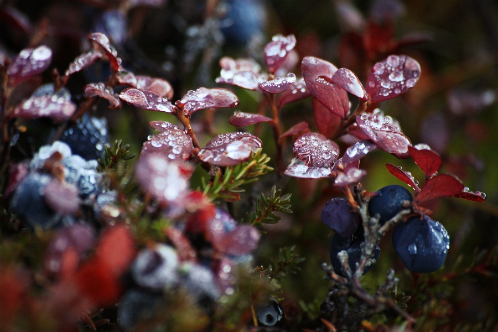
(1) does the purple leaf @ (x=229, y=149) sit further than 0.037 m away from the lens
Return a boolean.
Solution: true
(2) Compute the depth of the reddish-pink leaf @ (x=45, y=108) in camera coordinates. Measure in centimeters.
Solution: Somewhere near 8.8 cm.
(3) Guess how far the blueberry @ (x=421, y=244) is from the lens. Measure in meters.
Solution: Its depth is about 0.090 m.
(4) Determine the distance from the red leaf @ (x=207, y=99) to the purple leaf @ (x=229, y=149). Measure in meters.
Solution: Just about 0.013 m.
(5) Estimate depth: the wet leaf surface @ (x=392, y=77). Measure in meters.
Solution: 0.102 m.
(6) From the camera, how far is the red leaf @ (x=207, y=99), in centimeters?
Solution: The red leaf @ (x=207, y=99) sits about 9.6 cm away.
